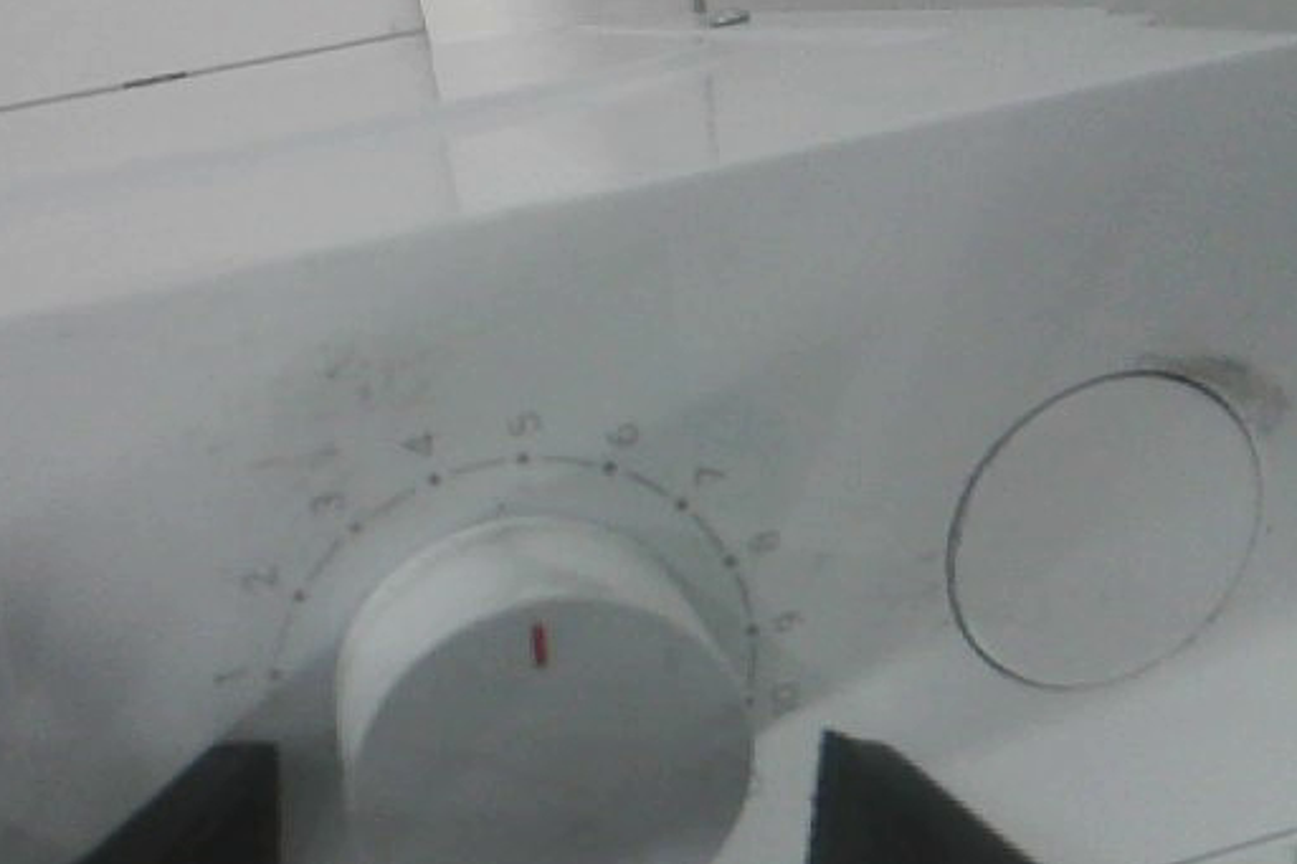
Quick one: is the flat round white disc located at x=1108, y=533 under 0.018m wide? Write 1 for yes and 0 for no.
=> 0
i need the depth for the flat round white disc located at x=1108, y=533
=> 134mm
